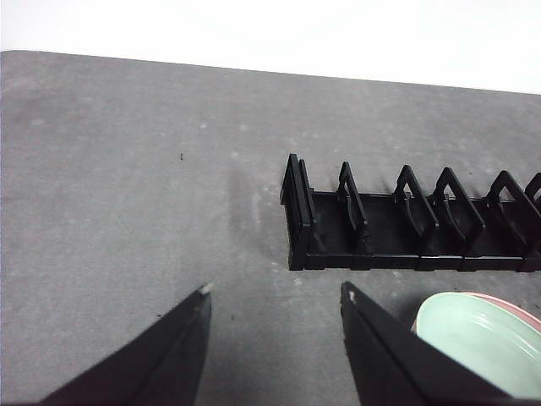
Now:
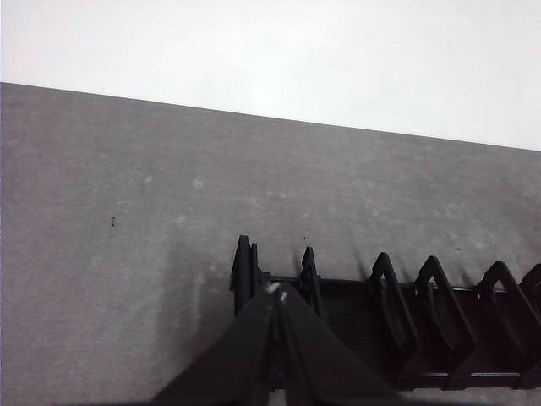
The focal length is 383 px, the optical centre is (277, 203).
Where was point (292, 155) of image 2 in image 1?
[320, 104]
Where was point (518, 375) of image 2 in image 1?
[521, 259]
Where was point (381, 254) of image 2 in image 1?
[405, 166]
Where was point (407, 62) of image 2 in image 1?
[419, 15]
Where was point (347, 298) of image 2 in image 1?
[376, 207]
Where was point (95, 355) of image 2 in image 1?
[186, 245]
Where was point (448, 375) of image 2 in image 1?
[462, 257]
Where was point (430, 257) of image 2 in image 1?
[445, 168]
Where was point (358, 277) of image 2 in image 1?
[385, 193]
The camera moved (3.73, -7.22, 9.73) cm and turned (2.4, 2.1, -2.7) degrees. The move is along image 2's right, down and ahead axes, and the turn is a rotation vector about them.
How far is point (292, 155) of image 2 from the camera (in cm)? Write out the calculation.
Same point in image 1: (320, 104)
Lens distortion: small
Corrected for the turn = (320, 104) rotated by (-2.4, -2.1, 2.7) degrees = (310, 123)
Shift in y = 123 - 155 = -32 px
Pixels from centre = 123 - 203 = -80 px
Depth = (focal length * move down - pixels from centre * move ahead) / shift = (383 * (-7.22) - (-80) * 9.73) / (-32) = (-2765.26 - (-778.4)) / (-32) = -1986.86 / (-32) = 62.1 cm
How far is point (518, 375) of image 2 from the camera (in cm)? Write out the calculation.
Same point in image 1: (521, 259)
Lens distortion: small
Corrected for the turn = (521, 259) rotated by (-2.4, -2.1, 2.7) degrees = (500, 285)
Shift in y = 285 - 375 = -90 px
Pixels from centre = 285 - 203 = 82 px
Depth = (focal length * move down - pixels from centre * move ahead) / shift = (383 * (-7.22) - 82 * 9.73) / (-90) = (-2765.26 - 797.86) / (-90) = -3563.12 / (-90) = 39.6 cm
